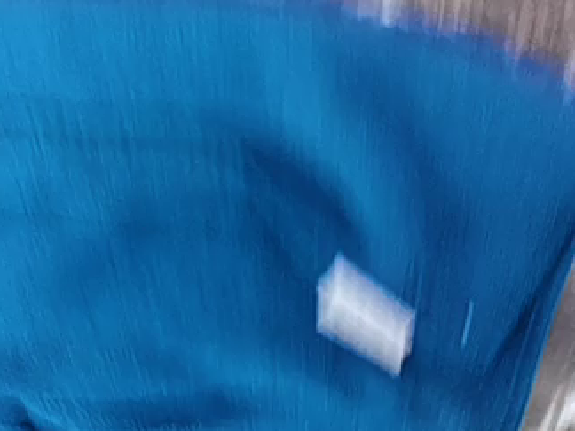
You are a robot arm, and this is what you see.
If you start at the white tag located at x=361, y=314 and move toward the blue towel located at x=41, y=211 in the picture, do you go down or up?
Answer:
Up.
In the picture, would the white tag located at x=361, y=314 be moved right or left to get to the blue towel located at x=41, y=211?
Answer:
Left.
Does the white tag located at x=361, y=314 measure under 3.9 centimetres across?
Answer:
Yes.
